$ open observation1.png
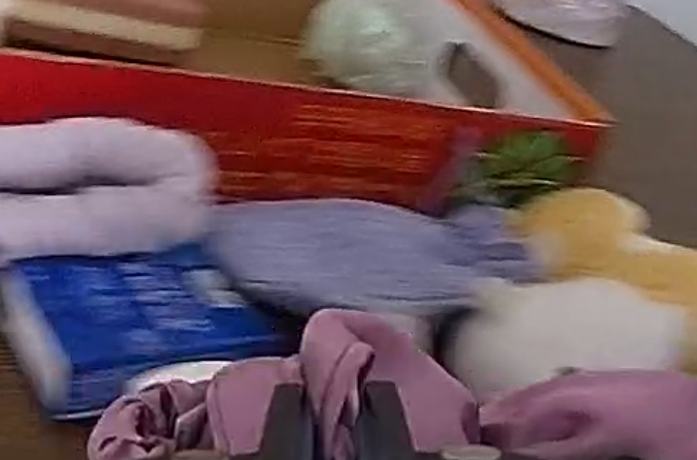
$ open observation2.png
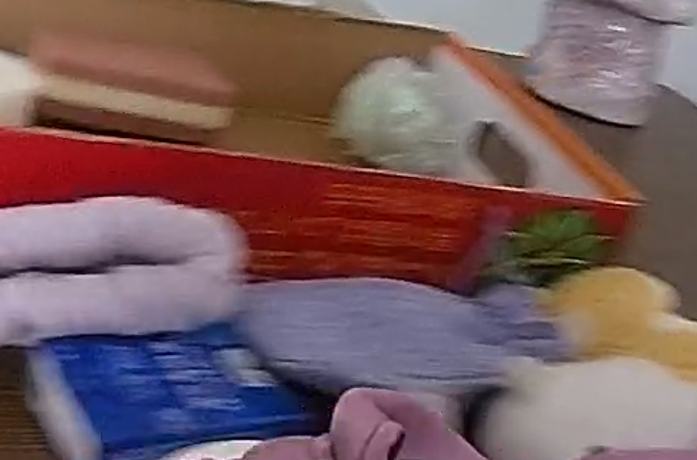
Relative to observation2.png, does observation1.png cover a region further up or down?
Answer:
down
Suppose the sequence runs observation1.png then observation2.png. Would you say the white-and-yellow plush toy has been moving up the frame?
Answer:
no
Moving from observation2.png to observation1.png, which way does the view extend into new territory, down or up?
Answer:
down
